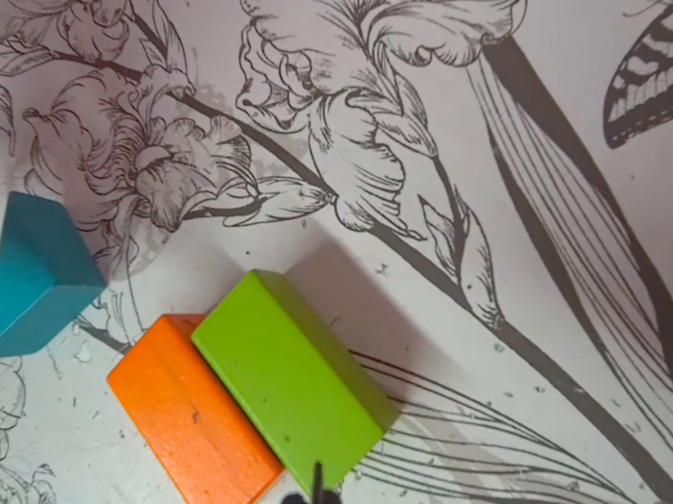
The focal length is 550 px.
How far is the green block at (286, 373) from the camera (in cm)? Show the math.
Real size ≈ 6.1 cm
Opposite edges: (224, 299), (360, 459)
Size in the image = √((360 − 224)² + (459 − 299)²) = 210 px
Depth = focal length × real size / size in the image = 550 × 6.1 / 210 = 16.0 cm
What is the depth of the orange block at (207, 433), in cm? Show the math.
Real size ≈ 6.0 cm
Opposite edges: (144, 334), (252, 503)
Size in the image = √((252 − 144)² + (503 − 334)²) = 201 px
Depth = focal length × real size / size in the image = 550 × 6.0 / 201 = 16.4 cm
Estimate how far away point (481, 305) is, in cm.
18.1
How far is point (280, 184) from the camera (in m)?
0.208
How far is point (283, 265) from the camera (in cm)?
20.3
